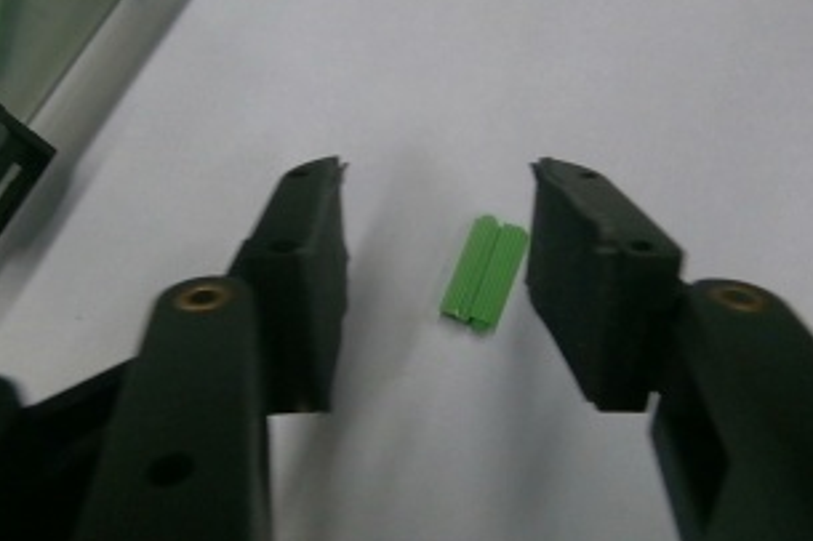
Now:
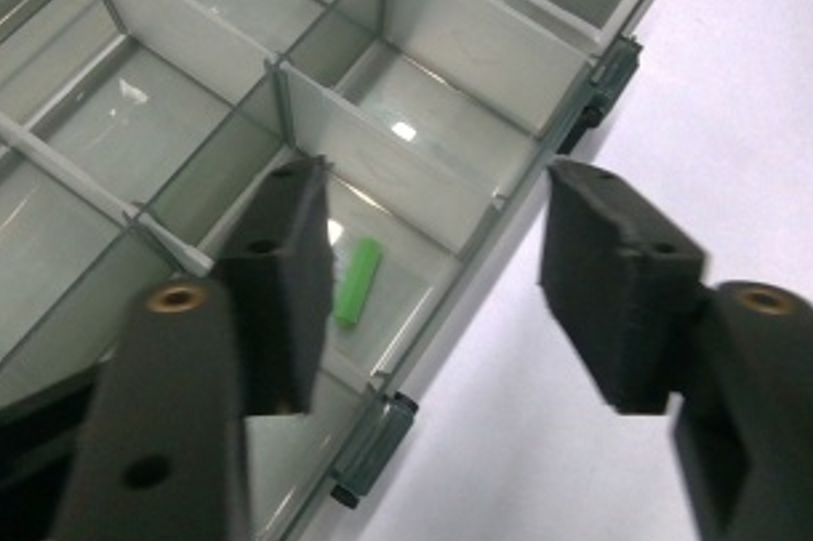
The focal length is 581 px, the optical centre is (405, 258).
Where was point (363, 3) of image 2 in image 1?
out of view
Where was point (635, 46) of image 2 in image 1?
out of view
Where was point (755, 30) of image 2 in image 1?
out of view
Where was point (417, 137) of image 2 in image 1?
out of view
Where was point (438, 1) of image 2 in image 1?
out of view
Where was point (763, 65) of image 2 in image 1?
out of view
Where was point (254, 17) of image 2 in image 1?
out of view
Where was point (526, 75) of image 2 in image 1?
out of view
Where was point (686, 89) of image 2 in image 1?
out of view
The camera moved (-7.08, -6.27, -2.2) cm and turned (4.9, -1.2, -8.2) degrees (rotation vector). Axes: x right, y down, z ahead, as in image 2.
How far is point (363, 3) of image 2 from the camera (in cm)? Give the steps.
Match in image 1: out of view, so can't triangulate
Depth: about 15.8 cm
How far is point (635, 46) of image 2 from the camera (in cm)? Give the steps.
Match in image 1: out of view, so can't triangulate
Depth: about 15.7 cm
